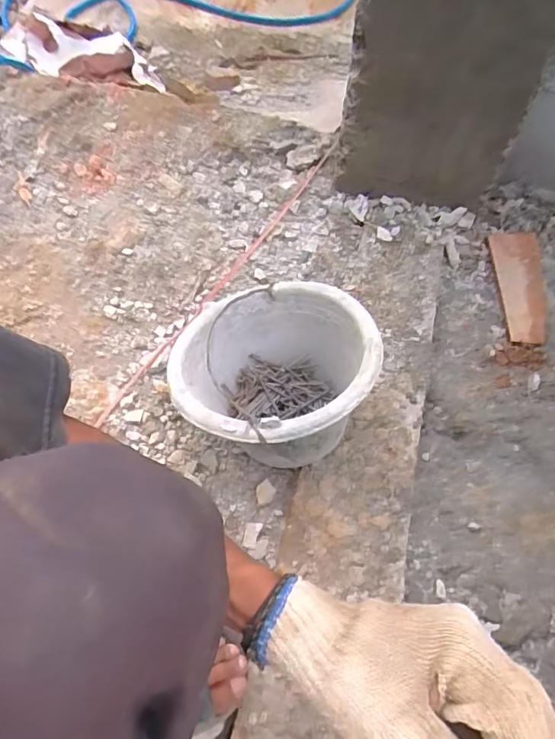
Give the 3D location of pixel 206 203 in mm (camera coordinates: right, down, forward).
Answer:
(-146, -341, 1051)

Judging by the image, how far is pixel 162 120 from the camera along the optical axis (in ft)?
3.867

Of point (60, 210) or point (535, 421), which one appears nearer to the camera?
point (535, 421)

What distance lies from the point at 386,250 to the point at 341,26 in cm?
114.0

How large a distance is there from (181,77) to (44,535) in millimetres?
1600

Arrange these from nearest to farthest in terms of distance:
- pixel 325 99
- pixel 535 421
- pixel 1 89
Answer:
pixel 535 421 → pixel 1 89 → pixel 325 99

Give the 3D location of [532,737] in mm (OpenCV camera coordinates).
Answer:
(113, 163, 228)

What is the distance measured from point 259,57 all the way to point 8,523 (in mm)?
1680

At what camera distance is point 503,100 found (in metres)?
0.777

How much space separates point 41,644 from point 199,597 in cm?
5.5

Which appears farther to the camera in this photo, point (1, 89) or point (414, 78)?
point (1, 89)

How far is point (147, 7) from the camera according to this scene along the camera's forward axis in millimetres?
1568

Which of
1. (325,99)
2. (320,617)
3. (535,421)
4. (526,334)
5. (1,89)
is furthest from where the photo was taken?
(325,99)

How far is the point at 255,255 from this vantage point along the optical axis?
96.7cm

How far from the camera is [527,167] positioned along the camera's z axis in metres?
0.967

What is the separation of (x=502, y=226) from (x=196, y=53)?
3.591 feet

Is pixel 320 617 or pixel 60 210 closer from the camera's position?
pixel 320 617

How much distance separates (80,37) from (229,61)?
412 mm

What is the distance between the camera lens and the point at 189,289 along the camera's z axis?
36.83 inches

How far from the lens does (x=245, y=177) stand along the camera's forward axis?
107.4 cm

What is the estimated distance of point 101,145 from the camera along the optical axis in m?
1.097

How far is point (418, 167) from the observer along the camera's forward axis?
924mm

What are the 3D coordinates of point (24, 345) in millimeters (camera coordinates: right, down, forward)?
(-164, -16, 333)
